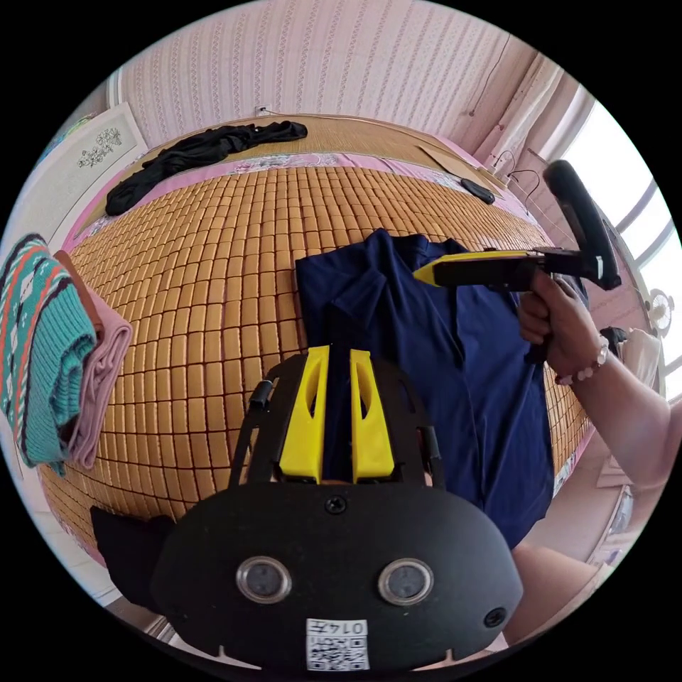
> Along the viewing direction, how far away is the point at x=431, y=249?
Roughly 35.0 centimeters from the viewpoint.
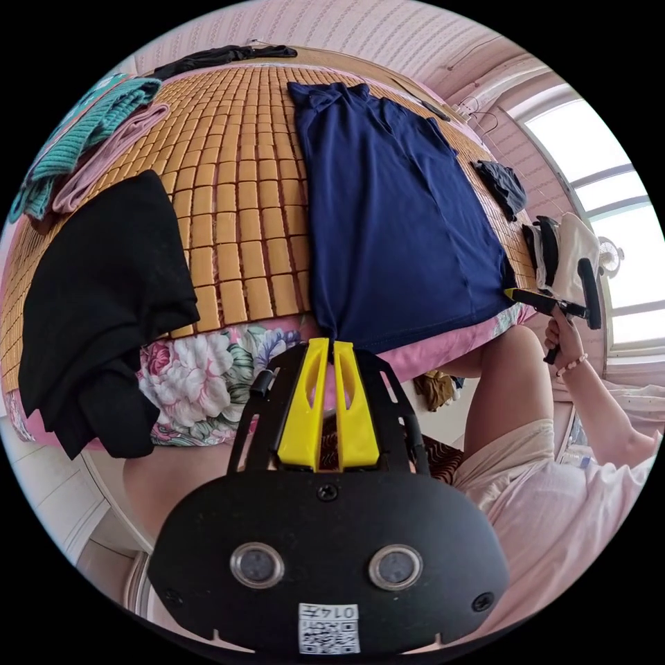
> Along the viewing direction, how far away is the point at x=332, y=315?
Roughly 21.1 centimeters from the viewpoint.
